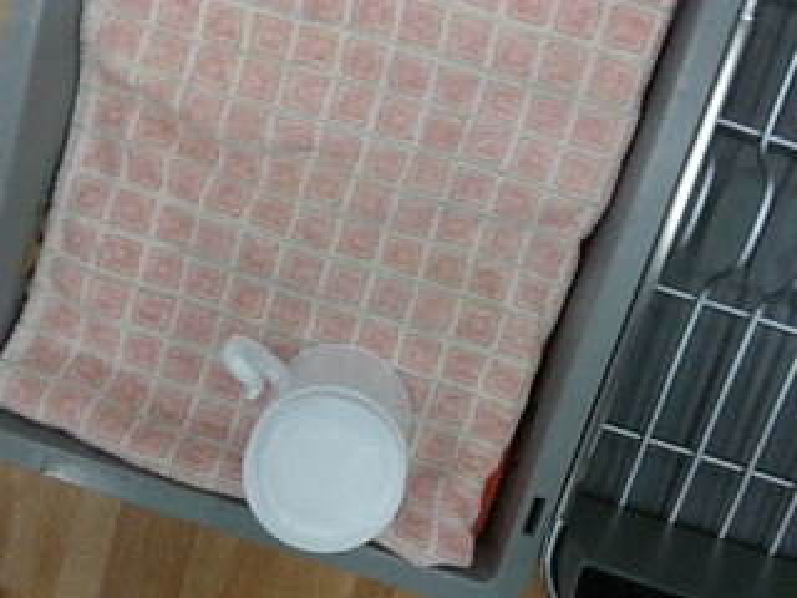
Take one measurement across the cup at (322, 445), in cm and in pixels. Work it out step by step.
Actual size ≈ 6.1 cm
Endpoints: (250, 442), (405, 449)
Size in pixels = √((405 - 250)² + (449 - 442)²) = 155 px
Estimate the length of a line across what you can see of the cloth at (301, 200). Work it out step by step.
Actual size ≈ 25.4 cm
Endpoints: (73, 125), (567, 289)
Size in pixels = √((567 - 73)² + (289 - 125)²) = 521 px
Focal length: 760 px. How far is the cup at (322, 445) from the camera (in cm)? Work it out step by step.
Distance from the camera = focal length · actual size / size in pixels = 760 · 6.1 / 155 = 29.9 cm
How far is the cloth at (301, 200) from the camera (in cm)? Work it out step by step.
Distance from the camera = focal length · actual size / size in pixels = 760 · 25.4 / 521 = 37.1 cm
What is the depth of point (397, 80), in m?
0.355
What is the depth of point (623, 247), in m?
0.338
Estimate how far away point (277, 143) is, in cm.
36.3
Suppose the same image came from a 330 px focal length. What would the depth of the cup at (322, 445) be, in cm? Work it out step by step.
Distance from the camera = focal length · actual size / size in pixels = 330 · 6.1 / 155 = 13.0 cm
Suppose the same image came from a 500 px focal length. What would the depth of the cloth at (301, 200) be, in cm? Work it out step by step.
Distance from the camera = focal length · actual size / size in pixels = 500 · 25.4 / 521 = 24.4 cm
